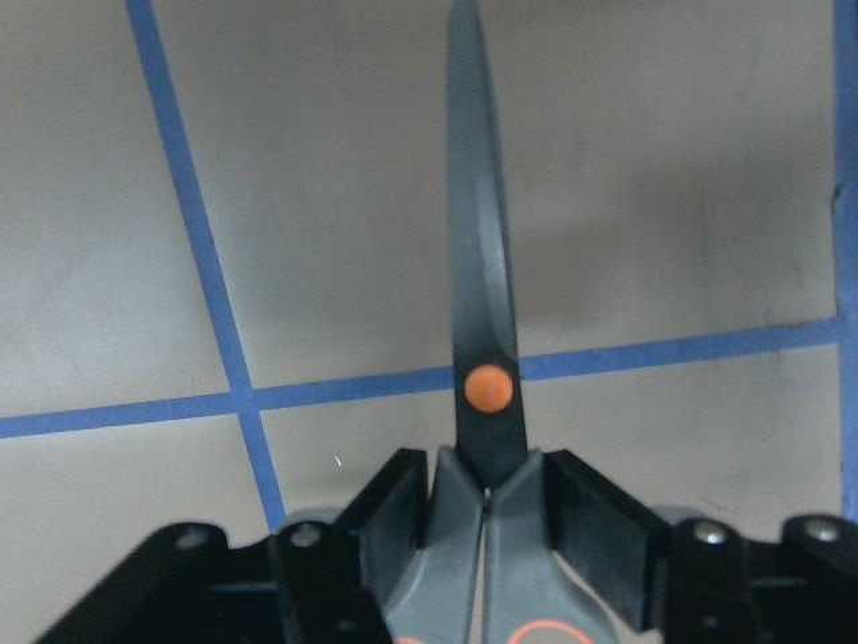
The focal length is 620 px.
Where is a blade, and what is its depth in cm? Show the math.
Location: (489, 439)
Edge pixels: (450, 245), (506, 242)
Size in pixels = √((506 - 450)² + (245 - 242)²) = 56 px
Real size ≈ 1.3 cm
Distance from the camera = focal length × real size / size in pixels = 620 × 1.3 / 56 = 14.4 cm
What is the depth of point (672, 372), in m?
0.25
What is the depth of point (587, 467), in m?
0.13
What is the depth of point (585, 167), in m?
0.23
